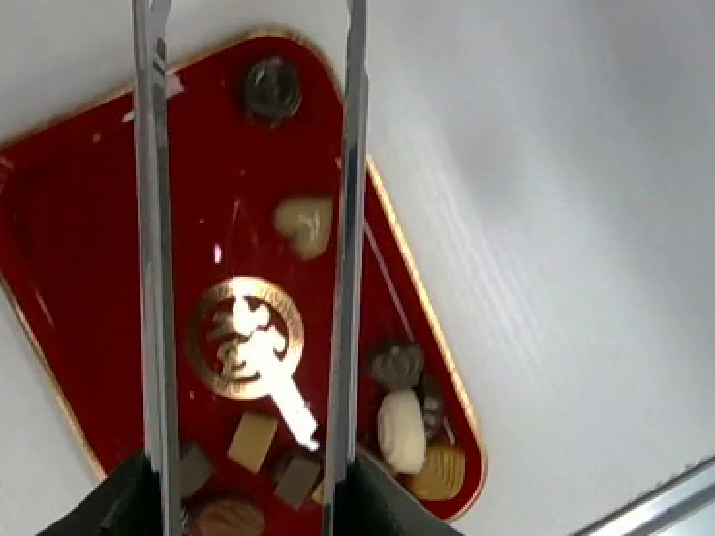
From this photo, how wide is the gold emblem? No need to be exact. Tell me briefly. Maybe 5 cm.
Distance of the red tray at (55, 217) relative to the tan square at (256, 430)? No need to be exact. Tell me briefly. I'd say 13 cm.
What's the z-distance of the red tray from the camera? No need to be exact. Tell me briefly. Approximately 34 cm.
